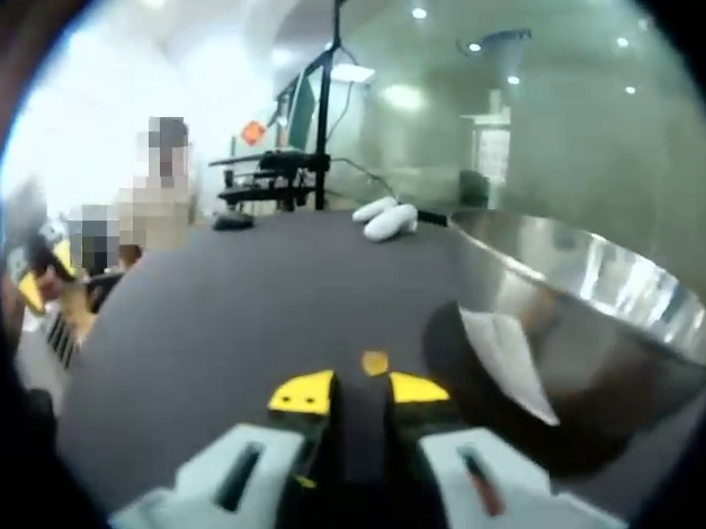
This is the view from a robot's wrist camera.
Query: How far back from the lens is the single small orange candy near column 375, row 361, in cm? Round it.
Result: Around 13 cm
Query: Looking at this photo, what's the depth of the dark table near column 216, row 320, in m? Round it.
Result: Around 0.17 m
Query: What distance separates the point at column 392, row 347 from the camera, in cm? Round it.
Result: Around 15 cm
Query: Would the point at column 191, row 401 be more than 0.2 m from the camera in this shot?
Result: Nope
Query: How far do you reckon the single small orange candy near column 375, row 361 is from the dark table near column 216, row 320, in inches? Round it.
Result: Around 5 in
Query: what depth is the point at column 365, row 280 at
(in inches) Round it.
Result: Around 9 in
